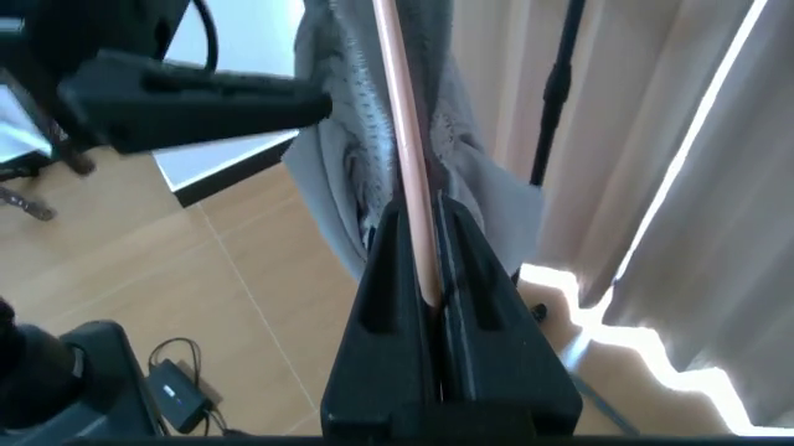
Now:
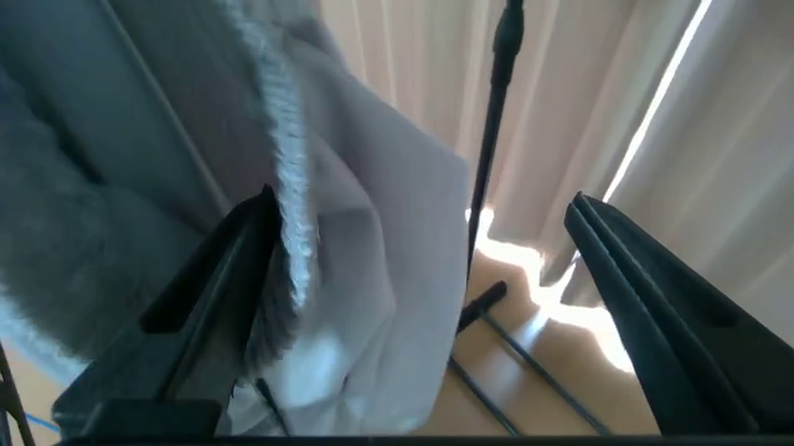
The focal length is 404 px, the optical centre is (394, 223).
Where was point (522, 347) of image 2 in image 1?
[566, 368]
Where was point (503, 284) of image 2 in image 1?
[542, 306]
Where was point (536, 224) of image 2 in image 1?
[572, 249]
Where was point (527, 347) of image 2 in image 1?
[571, 368]
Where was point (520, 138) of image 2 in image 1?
[557, 168]
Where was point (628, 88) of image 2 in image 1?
[662, 123]
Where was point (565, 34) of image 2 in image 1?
[600, 76]
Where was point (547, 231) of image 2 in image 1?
[584, 255]
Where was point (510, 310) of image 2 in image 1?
[551, 332]
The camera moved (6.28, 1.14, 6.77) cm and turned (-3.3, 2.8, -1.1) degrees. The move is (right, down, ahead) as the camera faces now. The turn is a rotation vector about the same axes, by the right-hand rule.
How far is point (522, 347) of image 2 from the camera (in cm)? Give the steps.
In image 1: (566, 368)
Lens distortion: small
With the camera's turn undone = (566, 368) rotated by (3.3, -2.8, 1.1) degrees = (538, 343)
Disparity in x = 538 - 522 = 16 px
Pixels from centre = 538 - 394 = 144 px
Depth = (focal length · move right - pixels from centre · move ahead) / disparity = (404 · 6.28 - 144 · 6.77) / 16 = (2537.12 - 974.88) / 16 = 1562.24 / 16 = 97.6 cm
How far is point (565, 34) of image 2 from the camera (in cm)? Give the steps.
In image 1: (600, 76)
Lens distortion: small
With the camera's turn undone = (600, 76) rotated by (3.3, -2.8, 1.1) degrees = (583, 57)
Disparity in y = 57 - 34 = 23 px
Pixels from centre = 57 - 223 = -166 px
Depth = (focal length · move down - pixels from centre · move ahead) / disparity = (404 · 1.14 - (-166) · 6.77) / 23 = (460.56 - (-1123.82)) / 23 = 1584.38 / 23 = 68.9 cm
